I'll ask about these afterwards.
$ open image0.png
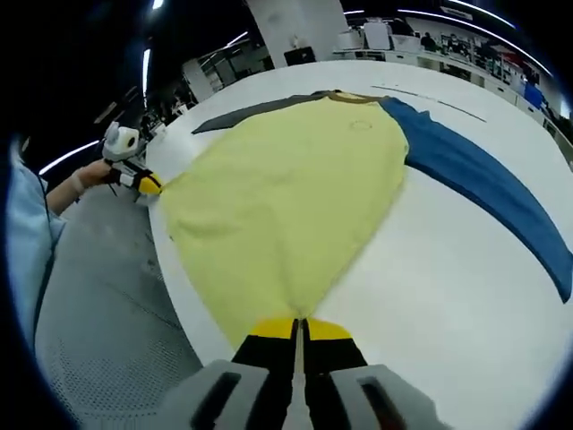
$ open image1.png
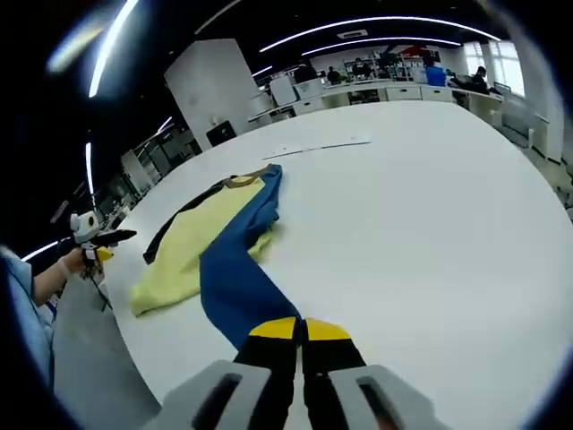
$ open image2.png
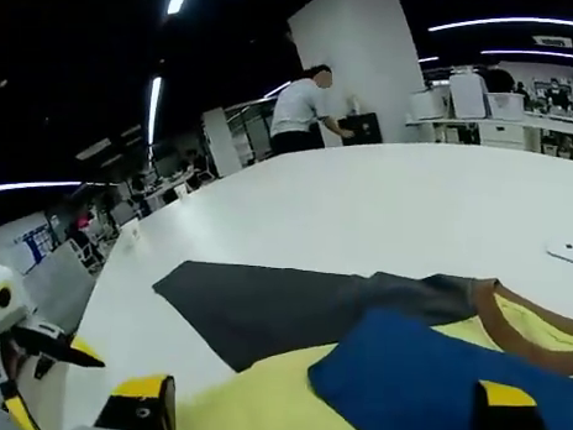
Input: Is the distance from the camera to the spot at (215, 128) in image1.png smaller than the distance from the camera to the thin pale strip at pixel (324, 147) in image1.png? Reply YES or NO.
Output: NO.
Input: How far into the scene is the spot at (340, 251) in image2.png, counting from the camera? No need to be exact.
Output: 0.32 metres.
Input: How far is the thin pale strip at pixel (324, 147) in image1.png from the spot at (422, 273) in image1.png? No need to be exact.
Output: About 0.37 metres apart.
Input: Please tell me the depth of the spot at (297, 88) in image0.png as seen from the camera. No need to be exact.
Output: Roughly 0.45 metres from the viewpoint.
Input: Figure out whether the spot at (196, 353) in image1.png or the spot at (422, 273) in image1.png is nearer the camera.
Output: Closer: the spot at (422, 273) in image1.png
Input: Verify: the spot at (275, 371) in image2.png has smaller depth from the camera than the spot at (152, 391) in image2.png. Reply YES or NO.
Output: NO.
